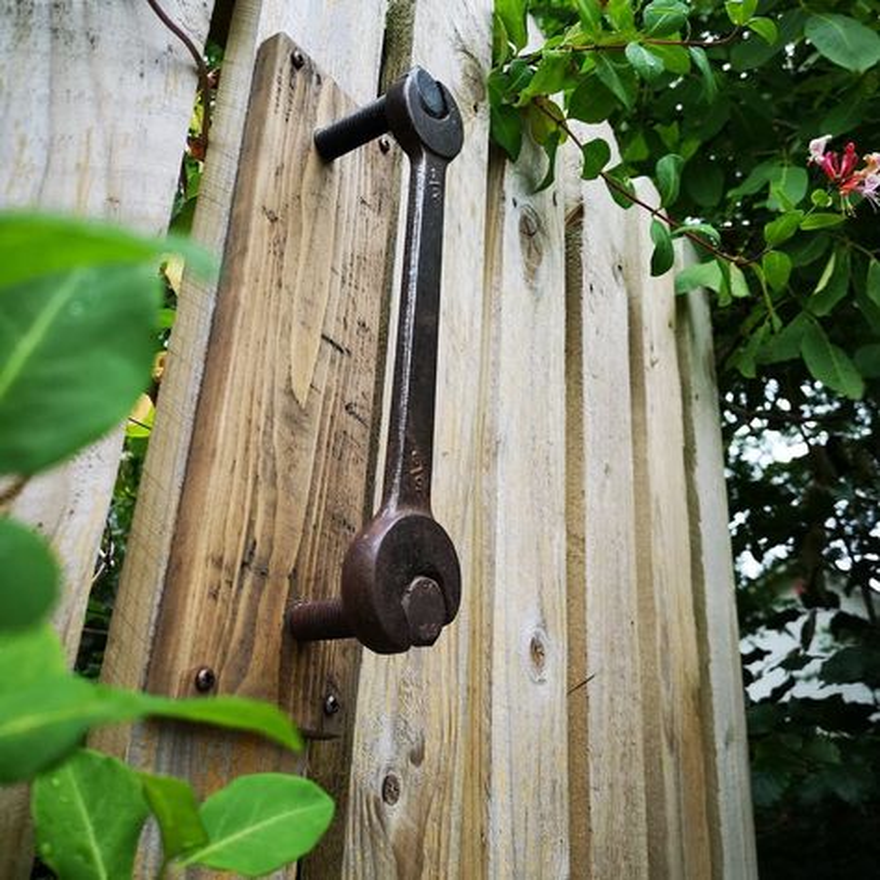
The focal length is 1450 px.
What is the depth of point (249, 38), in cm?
74.7
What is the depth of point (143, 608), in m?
0.647
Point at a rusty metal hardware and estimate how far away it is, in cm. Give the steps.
Position in the image: (405, 524)
Opposite edges: (388, 652), (416, 67)
Size in the image = √((416 − 388)² + (652 − 67)²) = 586 px
Physical size ≈ 26.8 cm
Distance = focal length × physical size / size in the image = 1450 × 26.8 / 586 = 66.3 cm
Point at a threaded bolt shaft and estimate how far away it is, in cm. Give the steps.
Position in the image: (353, 130)
Opposite edges: (318, 151), (385, 106)
Size in the image = √((385 − 318)² + (151 − 106)²) = 81 px
Physical size ≈ 4.1 cm
Distance = focal length × physical size / size in the image = 1450 × 4.1 / 81 = 73.4 cm
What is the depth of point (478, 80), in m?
0.972
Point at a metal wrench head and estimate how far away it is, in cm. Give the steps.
Position in the image: (400, 582)
Opposite edges: (390, 652), (411, 511)
Size in the image = √((411 − 390)² + (652 − 511)²) = 143 px
Physical size ≈ 6.2 cm
Distance = focal length × physical size / size in the image = 1450 × 6.2 / 143 = 62.9 cm
